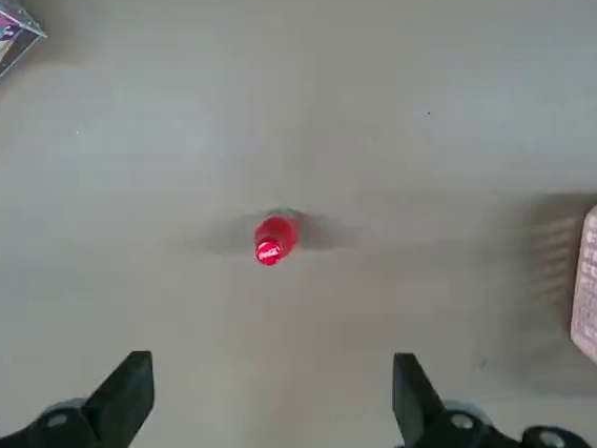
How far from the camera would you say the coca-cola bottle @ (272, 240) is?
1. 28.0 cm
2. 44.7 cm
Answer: 2
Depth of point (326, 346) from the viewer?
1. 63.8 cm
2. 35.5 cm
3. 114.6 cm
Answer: 1
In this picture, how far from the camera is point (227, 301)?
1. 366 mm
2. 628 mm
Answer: 2
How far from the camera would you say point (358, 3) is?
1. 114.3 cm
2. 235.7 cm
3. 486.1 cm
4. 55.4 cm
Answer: 4
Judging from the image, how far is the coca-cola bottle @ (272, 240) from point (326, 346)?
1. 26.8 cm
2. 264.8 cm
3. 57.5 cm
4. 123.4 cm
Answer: 1
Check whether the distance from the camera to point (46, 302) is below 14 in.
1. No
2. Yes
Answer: 1
